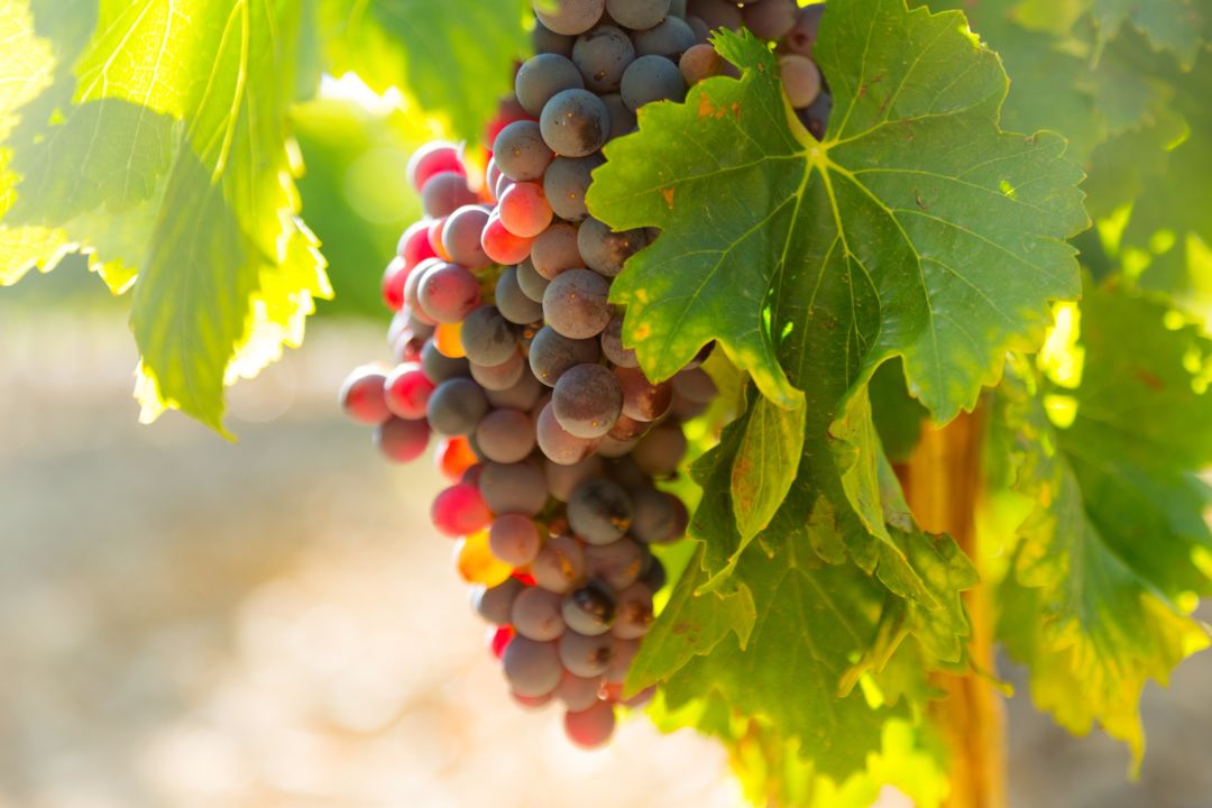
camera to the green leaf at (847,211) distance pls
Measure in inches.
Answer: Approx. 14.7 inches.
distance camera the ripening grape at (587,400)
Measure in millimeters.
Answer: Approx. 370 millimeters.
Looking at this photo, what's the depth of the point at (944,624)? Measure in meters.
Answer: Approx. 0.367 meters.
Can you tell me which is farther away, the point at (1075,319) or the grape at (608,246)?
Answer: The point at (1075,319).
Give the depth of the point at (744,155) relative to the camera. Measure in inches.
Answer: Approx. 14.3 inches.
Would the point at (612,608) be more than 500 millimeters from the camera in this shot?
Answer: No.
